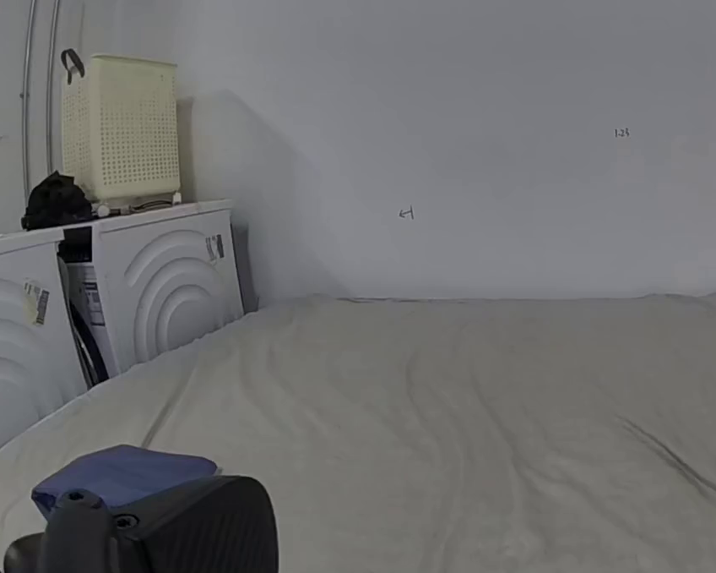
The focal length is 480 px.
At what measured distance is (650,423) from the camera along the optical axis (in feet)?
1.806

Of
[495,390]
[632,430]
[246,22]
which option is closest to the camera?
[632,430]

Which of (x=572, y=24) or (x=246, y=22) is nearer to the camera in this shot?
(x=572, y=24)

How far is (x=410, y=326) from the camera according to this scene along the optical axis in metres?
1.143

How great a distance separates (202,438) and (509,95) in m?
1.120

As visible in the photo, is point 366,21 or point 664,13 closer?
point 664,13

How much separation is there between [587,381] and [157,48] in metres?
2.044

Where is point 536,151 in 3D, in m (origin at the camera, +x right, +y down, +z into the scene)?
(0.478, -0.374, 1.221)

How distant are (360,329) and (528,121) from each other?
72.0 centimetres

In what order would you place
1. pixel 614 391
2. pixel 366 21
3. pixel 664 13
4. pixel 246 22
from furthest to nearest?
pixel 246 22 → pixel 366 21 → pixel 664 13 → pixel 614 391

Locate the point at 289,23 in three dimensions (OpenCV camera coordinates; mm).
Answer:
(-292, -869, 1509)

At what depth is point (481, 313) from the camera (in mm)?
1166

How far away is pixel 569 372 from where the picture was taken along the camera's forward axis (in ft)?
2.499

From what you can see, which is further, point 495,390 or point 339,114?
point 339,114

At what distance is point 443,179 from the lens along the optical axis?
1.366 meters

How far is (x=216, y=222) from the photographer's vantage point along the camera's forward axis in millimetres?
1552

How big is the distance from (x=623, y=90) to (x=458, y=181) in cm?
53.6

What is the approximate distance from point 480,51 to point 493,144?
277 millimetres

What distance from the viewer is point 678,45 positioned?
3.167 feet

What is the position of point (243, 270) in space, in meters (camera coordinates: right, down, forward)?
(-0.431, -0.052, 1.806)

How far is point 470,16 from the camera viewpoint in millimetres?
1222

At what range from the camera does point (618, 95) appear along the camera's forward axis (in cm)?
107.9

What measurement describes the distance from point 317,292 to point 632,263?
1.017 meters
